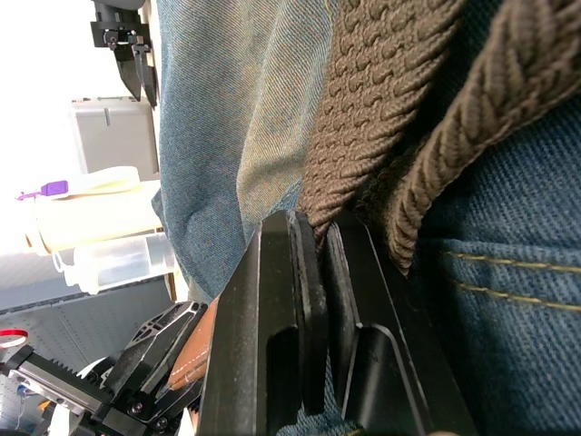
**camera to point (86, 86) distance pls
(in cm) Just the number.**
56.9

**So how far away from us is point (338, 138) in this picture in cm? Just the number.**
8.0

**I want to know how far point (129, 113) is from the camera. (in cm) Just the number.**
58.6

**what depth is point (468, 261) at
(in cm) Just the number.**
7.3

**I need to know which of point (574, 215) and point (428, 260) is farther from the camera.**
point (428, 260)

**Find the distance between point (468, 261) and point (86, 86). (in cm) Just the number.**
64.9

